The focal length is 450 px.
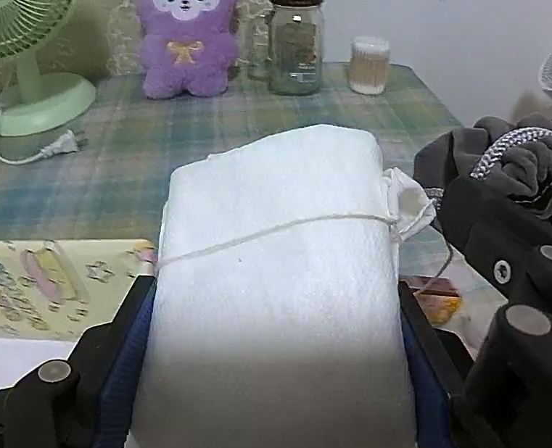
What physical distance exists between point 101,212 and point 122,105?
230mm

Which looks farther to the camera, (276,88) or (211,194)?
(276,88)

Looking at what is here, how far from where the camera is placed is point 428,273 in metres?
0.352

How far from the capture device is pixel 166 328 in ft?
0.335

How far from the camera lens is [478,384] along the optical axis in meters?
0.064

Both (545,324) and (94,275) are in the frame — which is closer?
(545,324)

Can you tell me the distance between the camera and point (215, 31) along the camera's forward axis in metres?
0.551

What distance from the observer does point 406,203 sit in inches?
4.66

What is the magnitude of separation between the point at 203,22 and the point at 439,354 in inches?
21.79

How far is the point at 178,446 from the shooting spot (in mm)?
91

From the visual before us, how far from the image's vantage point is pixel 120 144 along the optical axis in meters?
0.499

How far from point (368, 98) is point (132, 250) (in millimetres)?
454

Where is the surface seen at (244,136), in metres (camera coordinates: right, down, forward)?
(-0.036, -0.101, 0.512)

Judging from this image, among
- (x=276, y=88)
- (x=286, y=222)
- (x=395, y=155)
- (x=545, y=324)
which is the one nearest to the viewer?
(x=545, y=324)

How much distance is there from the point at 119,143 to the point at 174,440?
1.513ft

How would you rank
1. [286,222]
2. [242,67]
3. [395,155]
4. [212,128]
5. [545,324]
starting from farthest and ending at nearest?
[242,67] > [212,128] > [395,155] > [286,222] > [545,324]

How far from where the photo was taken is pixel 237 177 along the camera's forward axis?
0.120 metres

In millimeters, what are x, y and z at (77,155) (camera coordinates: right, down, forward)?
(-231, -76, 481)

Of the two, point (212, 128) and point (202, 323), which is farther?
point (212, 128)

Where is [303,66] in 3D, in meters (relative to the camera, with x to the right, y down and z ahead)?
(0.038, -0.211, 0.573)

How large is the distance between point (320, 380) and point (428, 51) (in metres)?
0.737

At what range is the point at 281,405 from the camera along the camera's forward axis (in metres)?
0.091

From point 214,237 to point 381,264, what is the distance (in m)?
0.042
